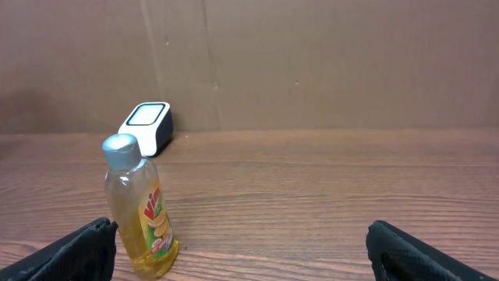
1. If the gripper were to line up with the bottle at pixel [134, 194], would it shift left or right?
left
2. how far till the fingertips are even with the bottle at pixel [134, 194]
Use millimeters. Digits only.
129
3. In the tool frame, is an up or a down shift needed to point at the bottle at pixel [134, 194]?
down
